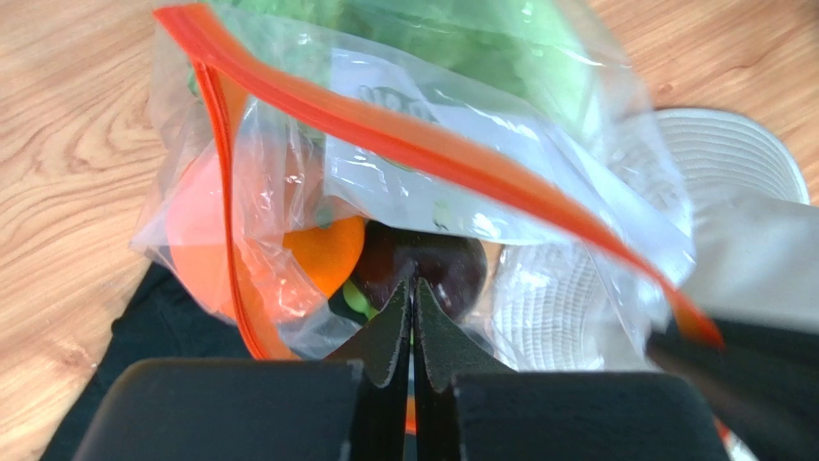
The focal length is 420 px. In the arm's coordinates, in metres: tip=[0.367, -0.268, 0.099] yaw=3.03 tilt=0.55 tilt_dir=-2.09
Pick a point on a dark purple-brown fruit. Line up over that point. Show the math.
Dark purple-brown fruit: at (439, 258)
Going straight down, the gripper lands at: (402, 264)
Offset right in the image ~ 0.015 m
Offset up in the image ~ 0.003 m
Image right, in the arm's axes = (cos(yaw), sin(yaw)) = (cos(3.03), sin(3.03)) = (-0.994, 0.111)
Image up, in the arm's axes = (-sin(yaw), cos(yaw)) = (-0.111, -0.994)
Move = offset right * image right + offset up * image up = 0.015 * (-0.994, 0.111) + 0.003 * (-0.111, -0.994) = (-0.015, -0.001) m
Target = tip + move = (0.367, -0.268) + (-0.015, -0.001) = (0.352, -0.269) m
Length of the move = sqrt((-0.015)**2 + (-0.001)**2) = 0.015 m
Already lined up (within 0.02 m)? 0.015 < 0.02, so yes
